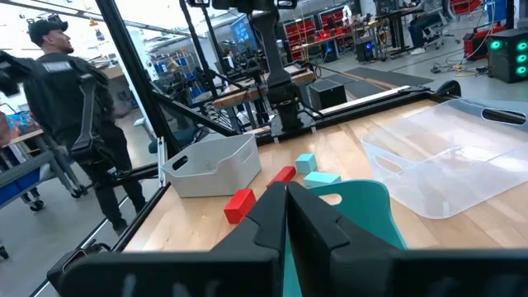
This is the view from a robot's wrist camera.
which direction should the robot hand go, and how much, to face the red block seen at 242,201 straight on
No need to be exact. left by 5 cm, then down by 18 cm
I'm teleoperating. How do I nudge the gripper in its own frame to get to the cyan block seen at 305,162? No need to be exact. right by 7 cm, then down by 15 cm, then forward by 37 cm
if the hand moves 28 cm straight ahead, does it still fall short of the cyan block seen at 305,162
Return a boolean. true
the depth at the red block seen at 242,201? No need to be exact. approximately 43 cm
